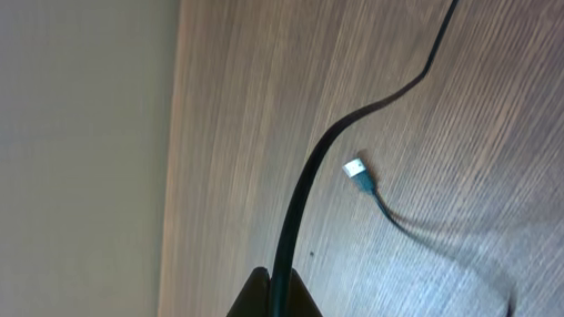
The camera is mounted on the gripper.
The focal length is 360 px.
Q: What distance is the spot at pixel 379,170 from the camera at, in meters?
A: approximately 0.311 meters
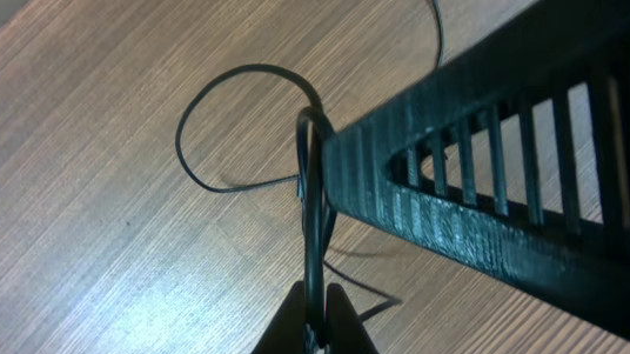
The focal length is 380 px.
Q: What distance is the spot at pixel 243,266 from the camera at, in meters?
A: approximately 0.338 meters
